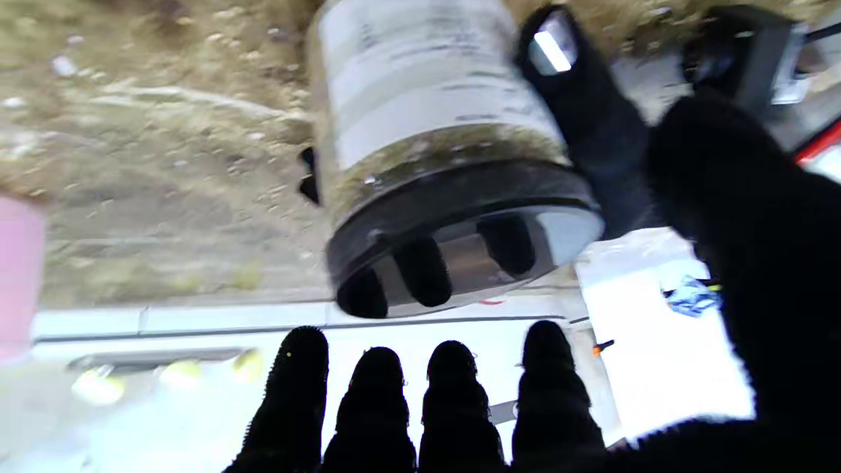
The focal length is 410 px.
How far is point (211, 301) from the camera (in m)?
0.46
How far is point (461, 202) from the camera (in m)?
0.10
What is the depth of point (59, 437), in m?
0.43
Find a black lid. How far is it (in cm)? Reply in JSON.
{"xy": [525, 204], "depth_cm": 9.9}
